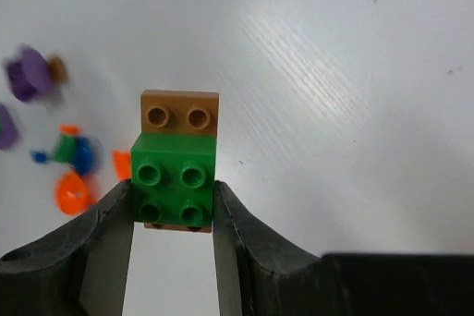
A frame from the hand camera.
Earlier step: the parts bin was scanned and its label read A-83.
[request] How much jaw opening does the object @ (174, 174) require?
[reply] To grasp the object @ (174, 174), the gripper must open about 30 mm.
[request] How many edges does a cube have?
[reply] A cube has 12 edges.
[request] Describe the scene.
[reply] A black gripper holds a green toy block joined to a brown one above a pale surface. Blurry small objects in purple, orange, green and blue are scattered on the left. The right side of the surface is mostly empty.
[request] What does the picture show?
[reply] A black two-fingered gripper is holding green and brown toy blocks over a light surface with colorful objects on it.
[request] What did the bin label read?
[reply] The bin label read A-83.
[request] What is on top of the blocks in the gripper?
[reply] Round hollow studs
